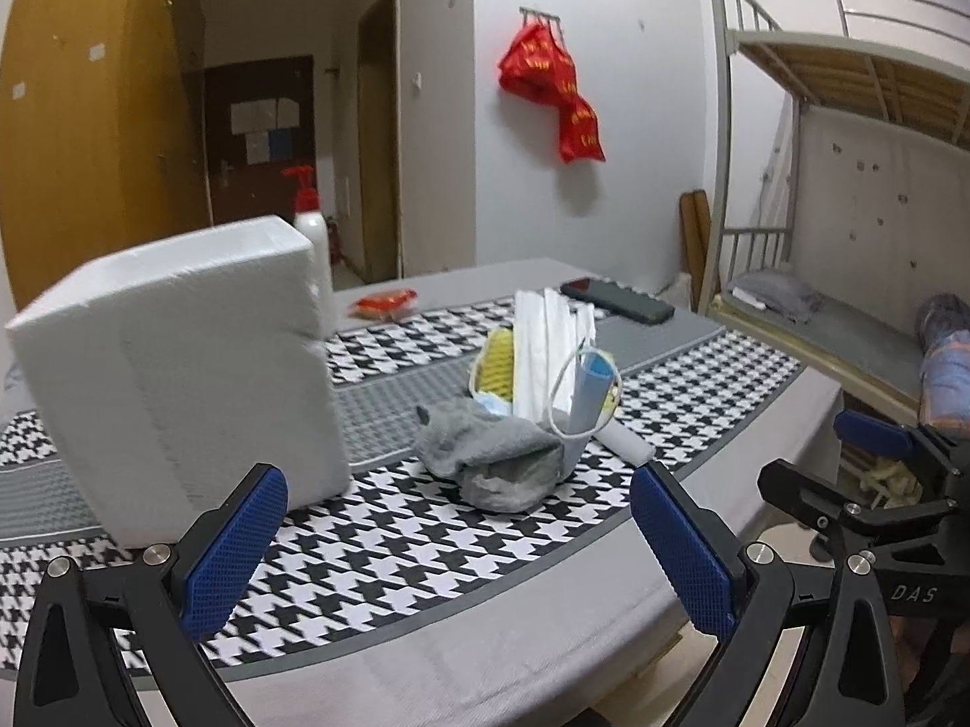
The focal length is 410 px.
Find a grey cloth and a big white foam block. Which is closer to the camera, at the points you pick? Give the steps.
Grey cloth: pixel (505, 463), depth ≈ 24.4 cm
Big white foam block: pixel (172, 363), depth ≈ 16.6 cm
Compare the depths: 16.6 < 24.4
Closer to the camera: big white foam block
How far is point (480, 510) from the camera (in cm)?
24.2
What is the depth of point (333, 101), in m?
3.135
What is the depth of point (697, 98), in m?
1.806
